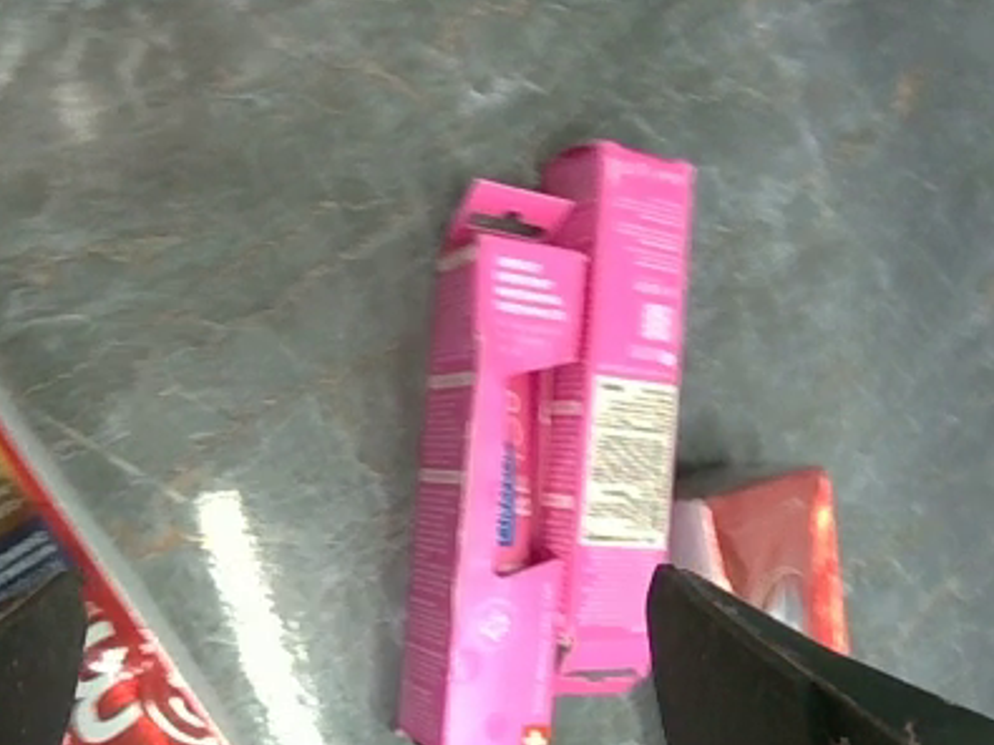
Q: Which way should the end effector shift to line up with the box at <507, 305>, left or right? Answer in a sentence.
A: Measured against the claw, the box at <507, 305> lies right.
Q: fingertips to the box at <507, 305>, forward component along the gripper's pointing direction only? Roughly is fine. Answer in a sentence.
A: Along the tool axis, the box at <507, 305> sits beyond the tool tip by 15 centimetres.
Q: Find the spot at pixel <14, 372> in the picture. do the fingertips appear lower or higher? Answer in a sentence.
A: In the picture, the fingertips appear lower than the spot at pixel <14, 372>.
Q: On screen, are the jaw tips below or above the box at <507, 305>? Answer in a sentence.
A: The jaw tips appear below the box at <507, 305> in the frame.
